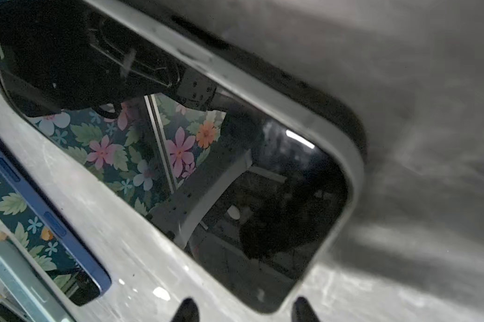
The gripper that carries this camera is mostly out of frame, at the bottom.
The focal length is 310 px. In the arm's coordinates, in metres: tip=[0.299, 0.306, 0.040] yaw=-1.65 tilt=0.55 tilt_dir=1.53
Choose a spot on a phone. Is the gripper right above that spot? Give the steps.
Phone: pixel (228, 150)
Spot straight below the gripper: (237, 313)
Gap right in the picture ~ -0.010 m
Gap up in the picture ~ 0.044 m
Picture right, in the arm's axes = (cos(yaw), sin(yaw)) = (cos(-1.65), sin(-1.65)) = (-0.079, -0.997)
Picture up, in the arm's axes = (-sin(yaw), cos(yaw)) = (0.997, -0.079)
Move = gap right * picture right + gap up * picture up = -0.010 * (-0.079, -0.997) + 0.044 * (0.997, -0.079) = (0.045, 0.006) m
New position = tip + move = (0.299, 0.306) + (0.045, 0.006) = (0.344, 0.312) m
Length of the move = sqrt(0.045**2 + 0.006**2) = 0.045 m
Lined up (within 0.02 m)? 0.045 >= 0.02, so no
